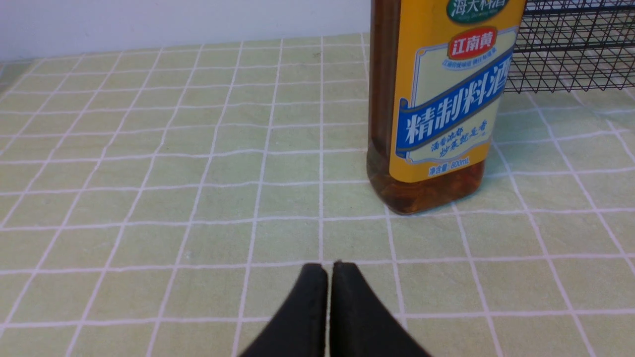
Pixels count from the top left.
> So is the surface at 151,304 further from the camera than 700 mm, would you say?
nope
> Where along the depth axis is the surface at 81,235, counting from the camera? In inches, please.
12.5 in
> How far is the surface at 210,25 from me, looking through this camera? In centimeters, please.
53.1 cm
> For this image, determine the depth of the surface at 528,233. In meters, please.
0.304 m
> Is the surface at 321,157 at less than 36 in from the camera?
yep
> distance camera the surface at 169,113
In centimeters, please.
43.2 cm
